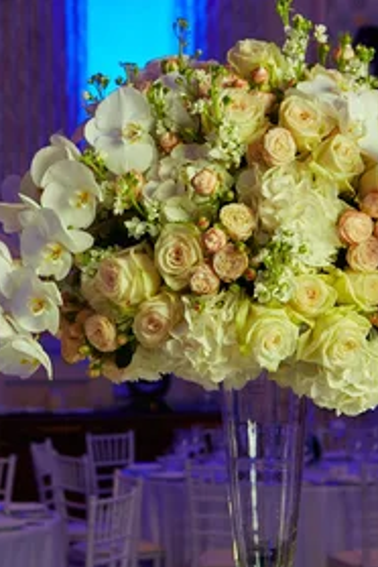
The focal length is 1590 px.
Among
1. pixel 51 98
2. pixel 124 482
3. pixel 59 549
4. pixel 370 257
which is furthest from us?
pixel 51 98

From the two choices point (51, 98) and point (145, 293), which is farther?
point (51, 98)

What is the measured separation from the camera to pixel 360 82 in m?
2.11

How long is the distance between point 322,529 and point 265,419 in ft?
17.5

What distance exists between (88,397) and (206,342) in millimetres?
8828

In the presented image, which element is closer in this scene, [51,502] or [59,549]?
[59,549]

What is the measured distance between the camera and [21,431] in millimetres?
9925

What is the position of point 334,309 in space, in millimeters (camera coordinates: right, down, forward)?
(180, 33, 1987)

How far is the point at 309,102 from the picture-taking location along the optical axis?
2006mm

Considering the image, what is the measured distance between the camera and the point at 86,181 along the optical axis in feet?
6.74

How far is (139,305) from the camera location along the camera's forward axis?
2027 mm

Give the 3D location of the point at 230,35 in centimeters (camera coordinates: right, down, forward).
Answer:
(29, -172, 1120)

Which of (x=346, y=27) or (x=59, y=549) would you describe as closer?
(x=59, y=549)

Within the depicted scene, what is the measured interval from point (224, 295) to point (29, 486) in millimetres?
8117

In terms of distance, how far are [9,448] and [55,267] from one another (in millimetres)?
8004

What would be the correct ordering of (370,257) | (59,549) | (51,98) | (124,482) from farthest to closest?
(51,98)
(124,482)
(59,549)
(370,257)

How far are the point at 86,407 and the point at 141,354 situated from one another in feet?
28.3

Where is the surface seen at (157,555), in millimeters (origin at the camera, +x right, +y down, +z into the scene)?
(-148, 1287, 7476)

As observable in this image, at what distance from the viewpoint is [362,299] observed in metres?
1.99

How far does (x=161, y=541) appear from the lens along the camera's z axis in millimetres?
7674

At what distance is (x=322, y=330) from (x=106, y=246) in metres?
0.32

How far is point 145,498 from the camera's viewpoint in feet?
25.5

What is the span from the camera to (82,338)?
2126 millimetres
